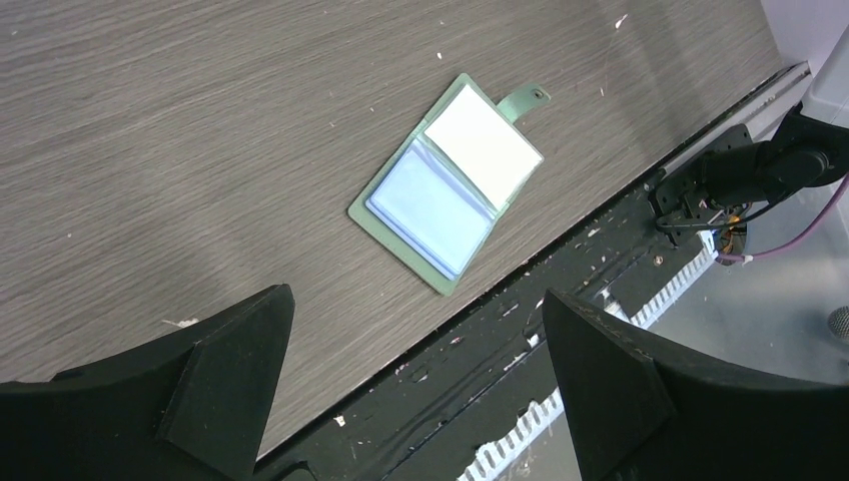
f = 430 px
[request] For this image, determine the depth of the card holder at (432, 204). I need it in inches. Reply in plain English.
[reply] The range from the camera to the card holder at (432, 204) is 13 inches.
[request] Tell me if the card holder at (432, 204) is wider than 2.2 inches.
[reply] yes
[request] Work out how long the card holder at (432, 204) is. I need it in inches. Reply in plain English.
[reply] End to end, the card holder at (432, 204) spans about 7 inches.
